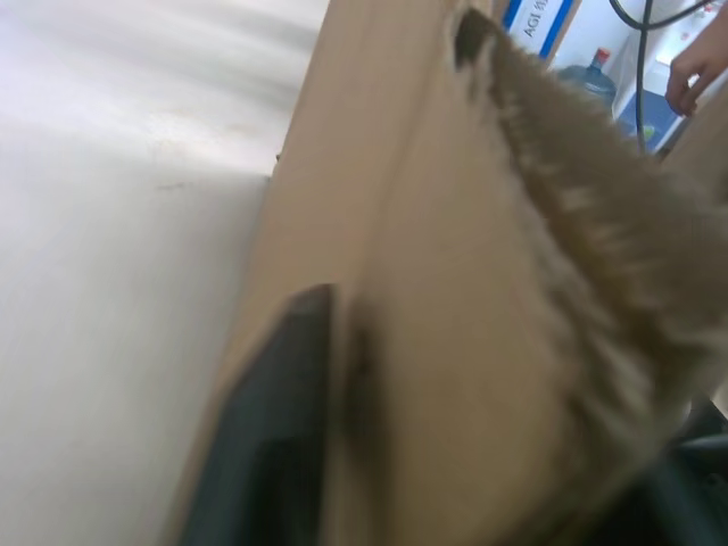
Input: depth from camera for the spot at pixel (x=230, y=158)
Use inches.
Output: 10 inches
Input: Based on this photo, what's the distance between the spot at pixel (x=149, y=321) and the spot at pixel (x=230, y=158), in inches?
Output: 4 inches
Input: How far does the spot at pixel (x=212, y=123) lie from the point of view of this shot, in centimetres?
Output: 26 centimetres
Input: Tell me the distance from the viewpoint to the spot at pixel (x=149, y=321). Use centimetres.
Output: 17 centimetres
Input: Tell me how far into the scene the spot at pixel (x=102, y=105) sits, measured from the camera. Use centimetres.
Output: 26 centimetres
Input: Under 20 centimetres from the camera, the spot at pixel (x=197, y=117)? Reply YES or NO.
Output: NO
